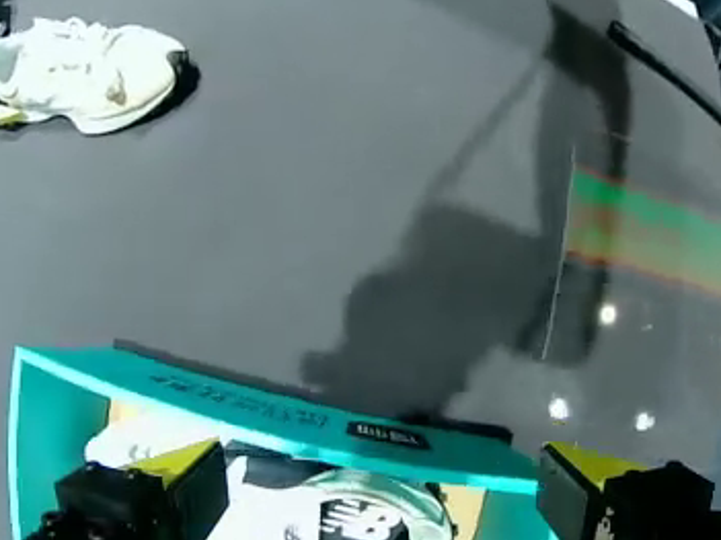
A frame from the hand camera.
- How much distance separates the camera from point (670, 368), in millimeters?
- 350 millimeters.
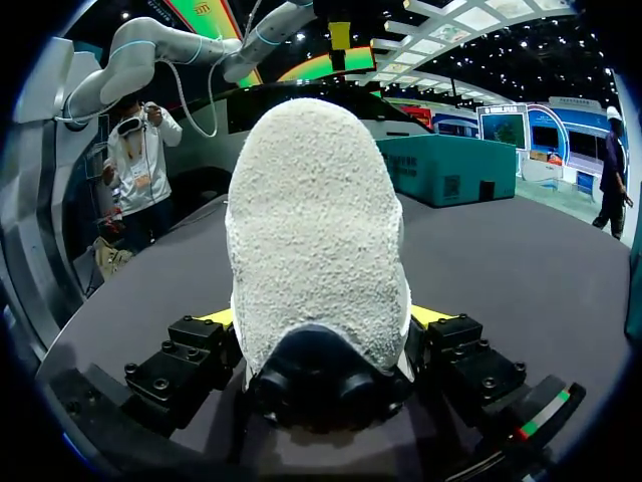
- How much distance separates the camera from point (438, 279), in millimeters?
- 171 millimeters.
